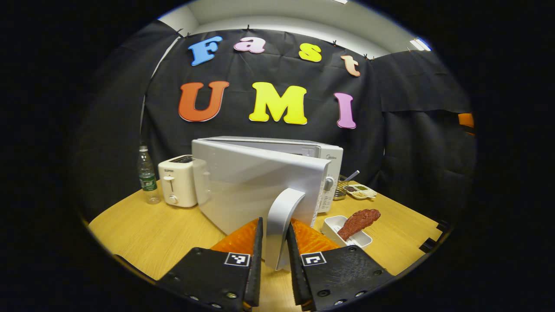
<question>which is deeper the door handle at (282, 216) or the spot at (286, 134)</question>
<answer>The spot at (286, 134)</answer>
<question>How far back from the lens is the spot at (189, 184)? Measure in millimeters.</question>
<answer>~345 millimeters</answer>
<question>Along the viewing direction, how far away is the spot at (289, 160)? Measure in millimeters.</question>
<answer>~134 millimeters</answer>
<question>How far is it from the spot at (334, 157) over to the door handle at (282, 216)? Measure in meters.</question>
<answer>~0.286 meters</answer>
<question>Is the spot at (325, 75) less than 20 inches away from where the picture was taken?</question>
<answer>No</answer>
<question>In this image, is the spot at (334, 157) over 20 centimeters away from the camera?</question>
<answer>Yes</answer>
